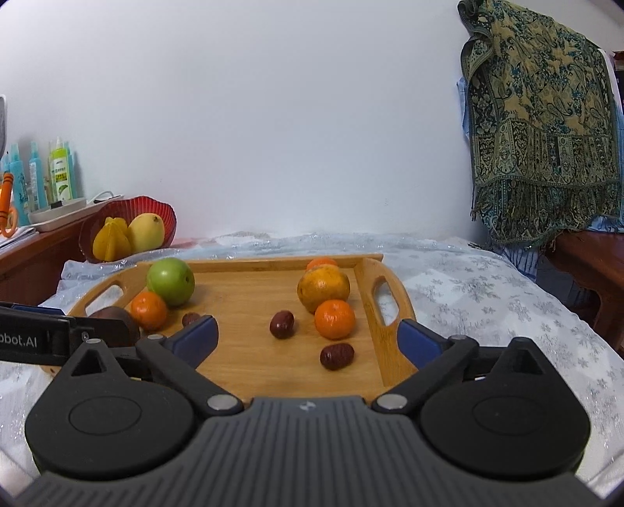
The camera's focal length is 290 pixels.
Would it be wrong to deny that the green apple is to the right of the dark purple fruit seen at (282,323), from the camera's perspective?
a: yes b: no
b
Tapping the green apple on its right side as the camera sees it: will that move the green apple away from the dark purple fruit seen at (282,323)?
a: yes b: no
a
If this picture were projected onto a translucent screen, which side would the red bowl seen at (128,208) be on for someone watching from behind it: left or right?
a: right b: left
a
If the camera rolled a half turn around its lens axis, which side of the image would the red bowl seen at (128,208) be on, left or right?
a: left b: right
b
